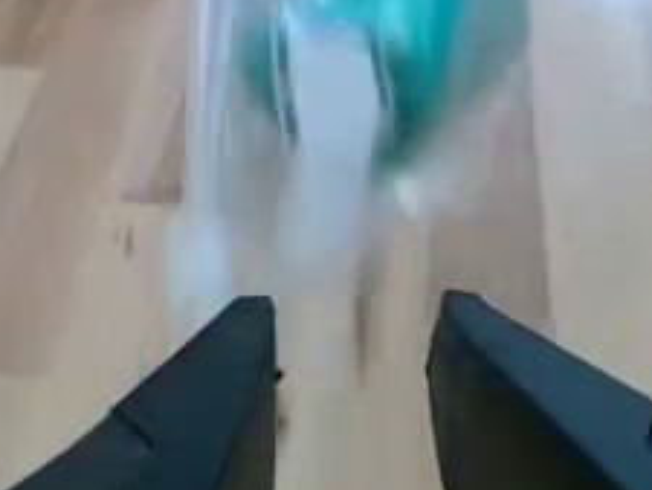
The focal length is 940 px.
From the lens, point (328, 355) is about 340 millimeters away.
In this image, the depth of point (627, 42) is roughly 431 millimeters.
Looking through the camera, point (505, 326) is about 93 millimeters away.
The camera is separated from point (21, 53) by 441 millimeters.
In terms of distance to the camera, between point (262, 482) and point (641, 450) the larger belongs to point (262, 482).
The depth of point (102, 253) is 368 millimeters.
